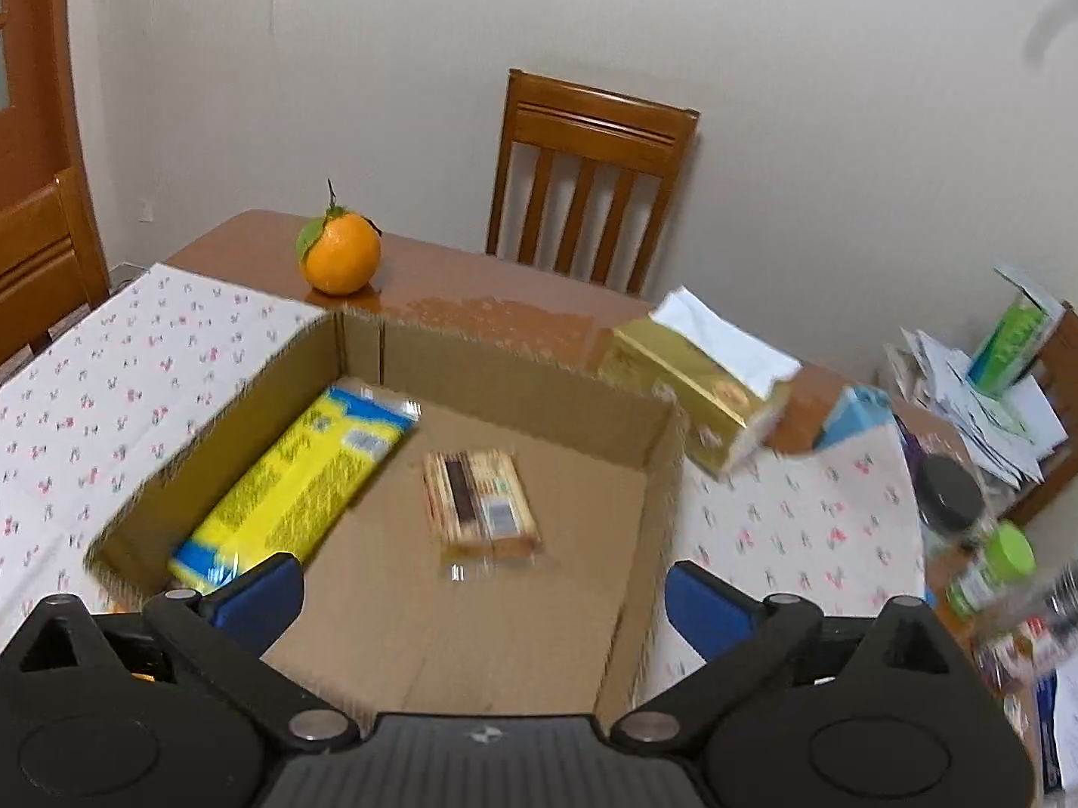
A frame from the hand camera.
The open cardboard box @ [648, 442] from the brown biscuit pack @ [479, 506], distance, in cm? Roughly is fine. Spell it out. thirteen centimetres
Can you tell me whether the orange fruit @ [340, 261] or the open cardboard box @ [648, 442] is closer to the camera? the open cardboard box
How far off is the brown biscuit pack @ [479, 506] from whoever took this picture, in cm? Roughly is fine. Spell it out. thirty-two centimetres
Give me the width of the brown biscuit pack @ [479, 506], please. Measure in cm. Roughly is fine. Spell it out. six centimetres
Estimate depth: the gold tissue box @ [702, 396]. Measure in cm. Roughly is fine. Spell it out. thirty-eight centimetres
